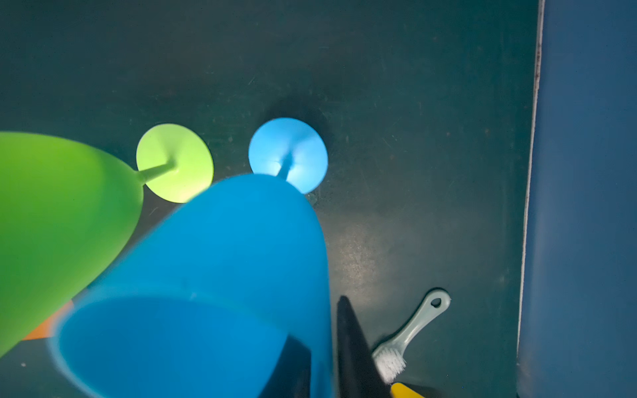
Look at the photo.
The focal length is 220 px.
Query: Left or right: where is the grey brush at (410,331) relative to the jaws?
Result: right
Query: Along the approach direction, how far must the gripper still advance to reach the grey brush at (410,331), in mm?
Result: 108
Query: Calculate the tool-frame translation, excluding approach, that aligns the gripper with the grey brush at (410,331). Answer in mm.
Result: 114 right; 192 down
